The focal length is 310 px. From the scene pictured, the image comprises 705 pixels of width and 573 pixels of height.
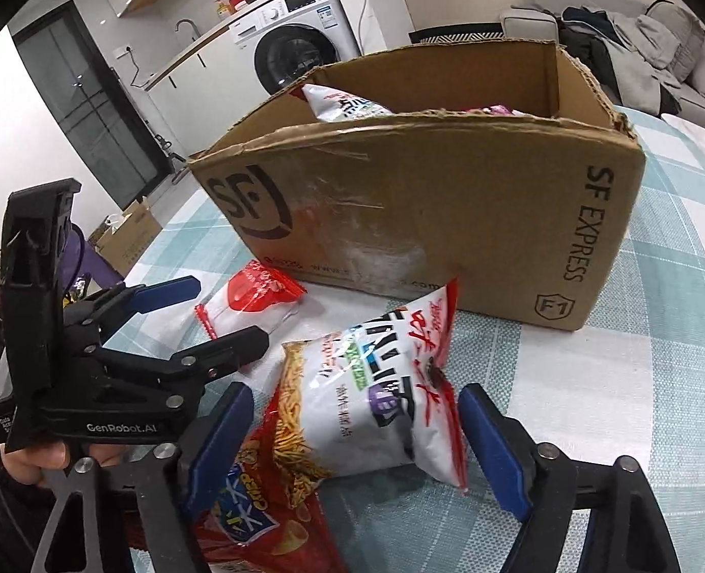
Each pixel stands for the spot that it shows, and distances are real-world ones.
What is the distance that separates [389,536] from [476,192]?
0.153 metres

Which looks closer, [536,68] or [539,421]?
[539,421]

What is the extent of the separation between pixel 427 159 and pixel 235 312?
6.14 inches

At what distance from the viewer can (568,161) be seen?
75 mm

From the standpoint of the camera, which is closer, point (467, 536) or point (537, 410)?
point (467, 536)

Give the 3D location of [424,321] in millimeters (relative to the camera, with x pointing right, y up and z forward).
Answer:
(29, -14, 121)

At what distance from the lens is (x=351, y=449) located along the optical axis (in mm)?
101

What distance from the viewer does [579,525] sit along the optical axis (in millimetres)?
80

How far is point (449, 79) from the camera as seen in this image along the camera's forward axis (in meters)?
0.207

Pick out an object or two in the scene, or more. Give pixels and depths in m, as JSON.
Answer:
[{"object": "red crisp bag", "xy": [263, 520], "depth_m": 0.091}, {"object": "white noodle snack bag", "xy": [380, 392], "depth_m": 0.097}, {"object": "balloon glue packet", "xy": [249, 302], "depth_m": 0.202}]

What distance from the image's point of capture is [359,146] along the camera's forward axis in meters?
0.110

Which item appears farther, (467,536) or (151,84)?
(151,84)

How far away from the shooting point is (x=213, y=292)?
0.881 ft

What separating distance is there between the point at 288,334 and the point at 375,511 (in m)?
0.126

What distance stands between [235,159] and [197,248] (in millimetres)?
227

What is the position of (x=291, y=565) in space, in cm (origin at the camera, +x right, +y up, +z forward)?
(-2.4, -10.7, 8.3)

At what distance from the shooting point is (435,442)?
0.092 metres

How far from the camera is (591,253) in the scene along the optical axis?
0.096 metres
